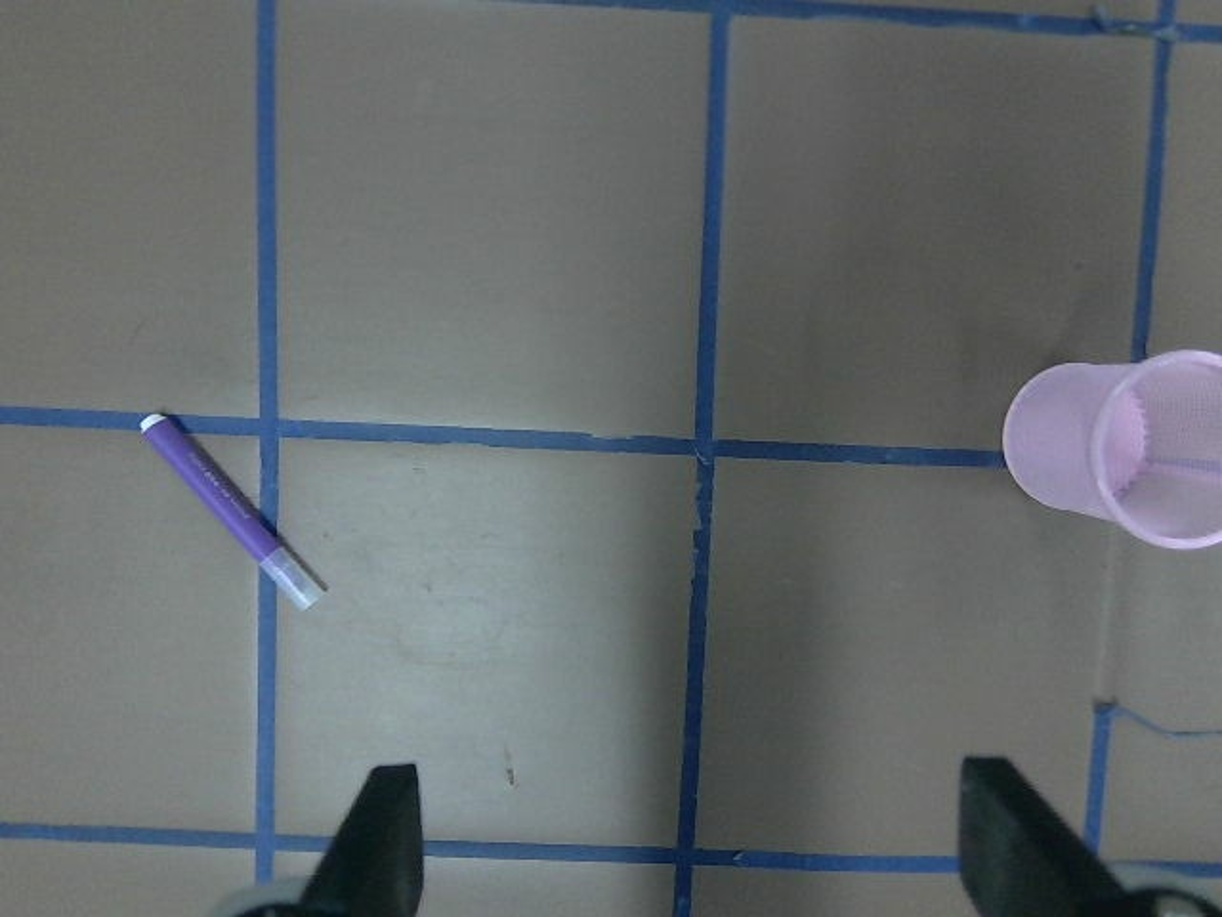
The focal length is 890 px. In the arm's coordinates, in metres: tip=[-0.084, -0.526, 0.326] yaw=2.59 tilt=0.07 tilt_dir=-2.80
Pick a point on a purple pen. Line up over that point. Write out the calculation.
Purple pen: pixel (188, 459)
Going straight down, the gripper lands at: (616, 530)
Gap right in the image ≈ -0.232 m
Gap up in the image ≈ 0.045 m
Image right, in the arm's axes = (cos(yaw), sin(yaw)) = (cos(2.59), sin(2.59)) = (-0.852, 0.524)
Image up, in the arm's axes = (-sin(yaw), cos(yaw)) = (-0.524, -0.852)
Move = gap right · image right + gap up · image up = -0.232 · (-0.852, 0.524) + 0.045 · (-0.524, -0.852) = (0.174, -0.160) m
Target = tip + move = (-0.084, -0.526) + (0.174, -0.160) = (0.090, -0.686) m
Length of the move = √(0.174² + (-0.160)²) = 0.236 m
Lined up before the move (within 0.02 m)? 0.236 ≥ 0.02, so no
